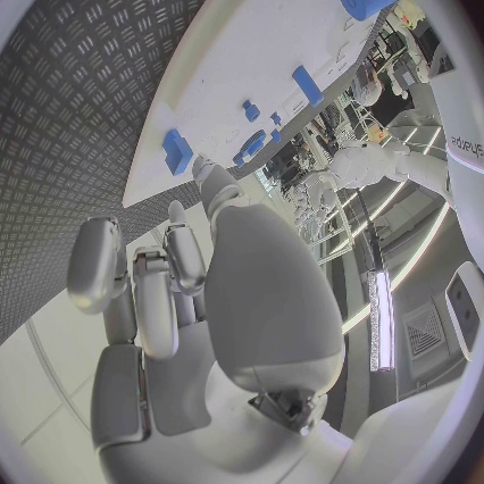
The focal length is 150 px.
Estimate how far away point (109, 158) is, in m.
0.094
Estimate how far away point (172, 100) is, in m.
0.084
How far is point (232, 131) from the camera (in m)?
0.194
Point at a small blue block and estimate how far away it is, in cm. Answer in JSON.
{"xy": [176, 150], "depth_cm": 11.0}
